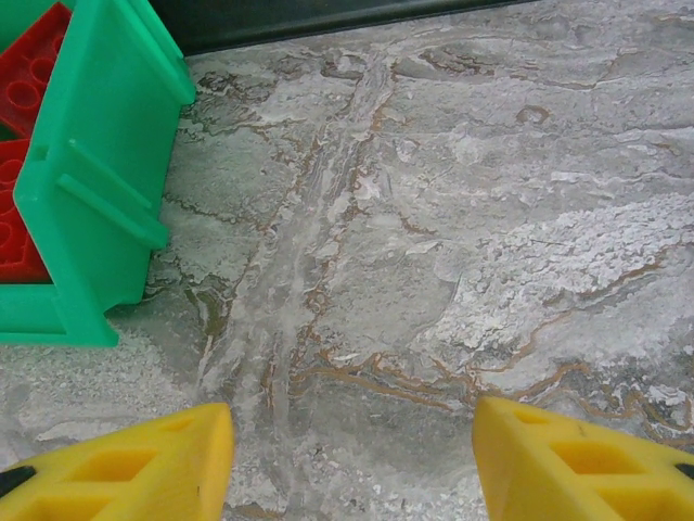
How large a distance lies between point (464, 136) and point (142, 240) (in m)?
0.16

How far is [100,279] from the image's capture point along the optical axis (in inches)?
6.68

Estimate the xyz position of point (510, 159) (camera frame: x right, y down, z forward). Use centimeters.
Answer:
(7.6, -4.8, 19.7)

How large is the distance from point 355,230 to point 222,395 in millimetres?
93

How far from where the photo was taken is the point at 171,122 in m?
0.23

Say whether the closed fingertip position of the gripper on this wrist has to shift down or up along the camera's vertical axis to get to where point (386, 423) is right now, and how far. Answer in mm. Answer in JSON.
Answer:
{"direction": "down", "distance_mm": 29}

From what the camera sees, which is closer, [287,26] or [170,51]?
[170,51]

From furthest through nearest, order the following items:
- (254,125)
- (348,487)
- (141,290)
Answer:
(254,125)
(141,290)
(348,487)

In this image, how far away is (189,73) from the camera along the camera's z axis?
0.26 meters

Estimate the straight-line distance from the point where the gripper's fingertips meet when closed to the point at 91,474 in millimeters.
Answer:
50

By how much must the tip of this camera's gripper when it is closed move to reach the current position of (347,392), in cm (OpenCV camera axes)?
(-0.1, 1.8, 8.0)

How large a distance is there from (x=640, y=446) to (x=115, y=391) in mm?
199

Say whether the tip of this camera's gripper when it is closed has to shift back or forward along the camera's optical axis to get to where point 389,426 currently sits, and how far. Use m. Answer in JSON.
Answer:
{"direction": "forward", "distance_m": 0.072}

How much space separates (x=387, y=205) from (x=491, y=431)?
0.432ft

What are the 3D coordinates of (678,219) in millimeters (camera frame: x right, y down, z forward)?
(137, -17, 174)

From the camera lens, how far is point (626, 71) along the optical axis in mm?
203

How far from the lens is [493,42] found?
22.3 centimetres

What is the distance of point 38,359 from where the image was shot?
20.3 cm

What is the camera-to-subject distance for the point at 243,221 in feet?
0.69

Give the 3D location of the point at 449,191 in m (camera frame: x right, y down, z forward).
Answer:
(0.047, -0.032, 0.197)

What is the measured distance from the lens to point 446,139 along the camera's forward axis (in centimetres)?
20.7

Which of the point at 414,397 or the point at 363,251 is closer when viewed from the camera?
the point at 414,397

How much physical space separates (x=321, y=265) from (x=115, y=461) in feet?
0.43

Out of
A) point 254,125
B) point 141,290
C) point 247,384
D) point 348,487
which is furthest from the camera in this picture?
point 254,125

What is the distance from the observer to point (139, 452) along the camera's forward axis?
0.07 metres

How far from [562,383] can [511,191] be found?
3.33 inches

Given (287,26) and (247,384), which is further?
(287,26)
